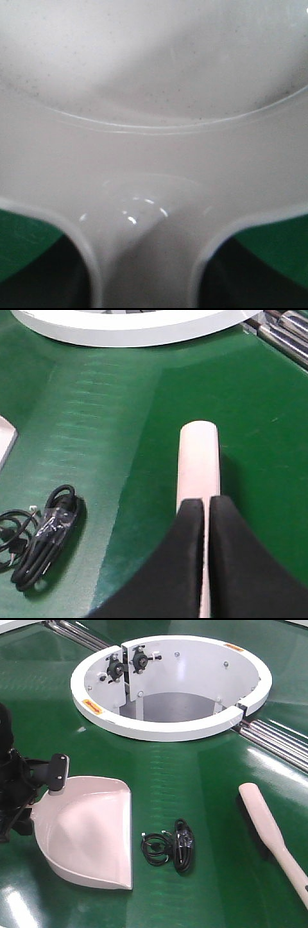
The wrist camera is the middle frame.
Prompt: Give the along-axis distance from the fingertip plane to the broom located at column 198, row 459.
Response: 0.239 m

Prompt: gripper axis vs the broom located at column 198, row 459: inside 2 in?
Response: No

